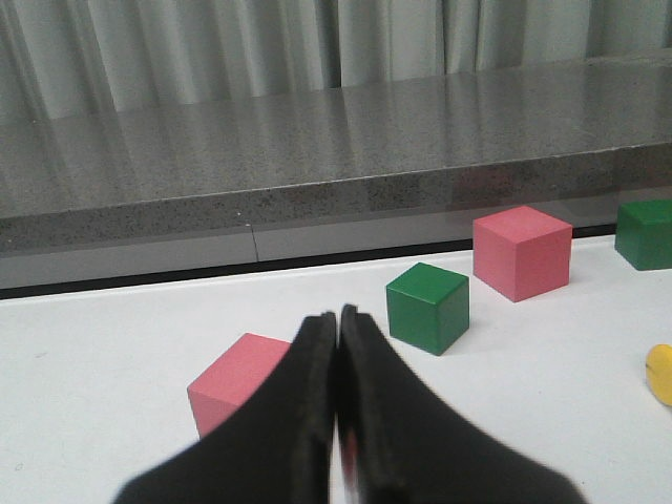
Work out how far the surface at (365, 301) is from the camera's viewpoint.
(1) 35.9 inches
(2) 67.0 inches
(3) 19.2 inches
3
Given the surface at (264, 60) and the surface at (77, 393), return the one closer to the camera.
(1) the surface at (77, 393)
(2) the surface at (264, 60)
1
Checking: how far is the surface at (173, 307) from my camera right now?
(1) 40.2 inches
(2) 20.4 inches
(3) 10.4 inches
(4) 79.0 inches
2
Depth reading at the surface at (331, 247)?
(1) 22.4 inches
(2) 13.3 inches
1
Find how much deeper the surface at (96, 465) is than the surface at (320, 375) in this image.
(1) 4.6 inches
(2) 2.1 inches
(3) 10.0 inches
3
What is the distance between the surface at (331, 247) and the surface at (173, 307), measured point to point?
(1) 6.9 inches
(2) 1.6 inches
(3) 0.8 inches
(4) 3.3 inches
1
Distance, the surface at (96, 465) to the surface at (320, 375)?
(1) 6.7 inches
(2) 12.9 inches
2
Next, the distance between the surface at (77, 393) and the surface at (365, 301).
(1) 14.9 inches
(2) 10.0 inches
2
